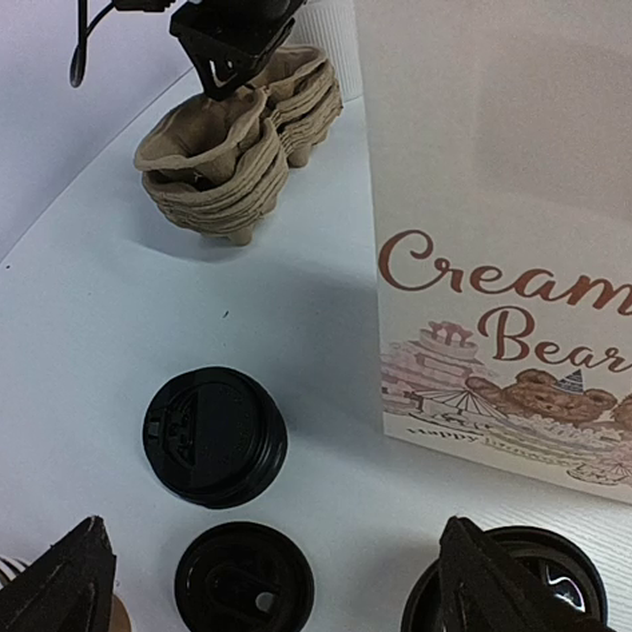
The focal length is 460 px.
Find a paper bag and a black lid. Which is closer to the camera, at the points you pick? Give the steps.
Paper bag: pixel (547, 130), depth ≈ 7.8 cm
Black lid: pixel (214, 426), depth ≈ 27.4 cm
Depths: 7.8 < 27.4
Closer: paper bag
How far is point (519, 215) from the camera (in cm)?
9.9
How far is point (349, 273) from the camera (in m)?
0.360
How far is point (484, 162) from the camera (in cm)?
9.2
